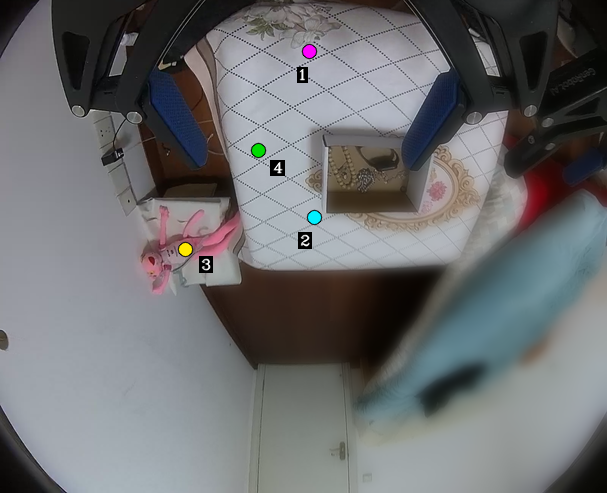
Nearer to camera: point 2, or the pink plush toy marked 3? Point 2 is in front.
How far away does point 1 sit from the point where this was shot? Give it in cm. It's 28.8 centimeters away.
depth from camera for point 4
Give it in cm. Its depth is about 40.0 centimeters.
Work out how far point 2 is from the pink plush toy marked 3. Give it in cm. 59.0 centimeters
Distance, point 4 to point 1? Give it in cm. roughly 20.1 centimeters
